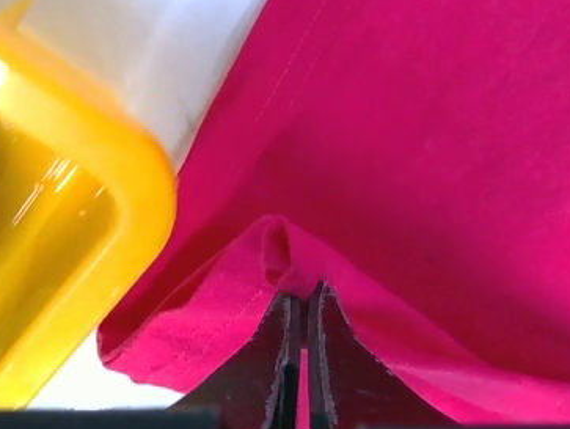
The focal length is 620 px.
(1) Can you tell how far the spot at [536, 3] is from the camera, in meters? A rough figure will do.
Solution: 0.18
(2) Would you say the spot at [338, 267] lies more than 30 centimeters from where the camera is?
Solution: No.
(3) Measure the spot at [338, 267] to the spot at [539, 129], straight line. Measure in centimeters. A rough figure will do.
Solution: 8
